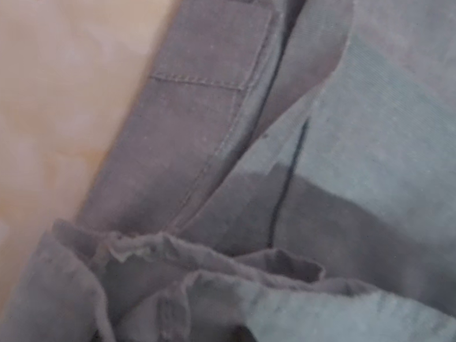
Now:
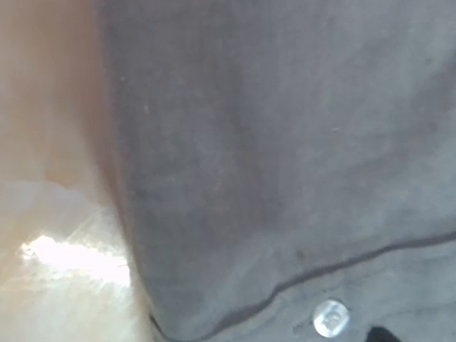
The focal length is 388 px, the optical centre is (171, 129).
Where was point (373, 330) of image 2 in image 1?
moved
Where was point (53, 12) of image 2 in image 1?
out of view
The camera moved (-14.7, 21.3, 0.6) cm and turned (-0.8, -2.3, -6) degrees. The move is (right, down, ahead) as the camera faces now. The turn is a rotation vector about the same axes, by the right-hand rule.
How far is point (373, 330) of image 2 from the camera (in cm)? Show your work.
In image 1: it moved, so can't triangulate
Depth ≈ 8.9 cm
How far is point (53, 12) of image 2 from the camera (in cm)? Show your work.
In image 1: out of view, so can't triangulate
Depth ≈ 10.5 cm
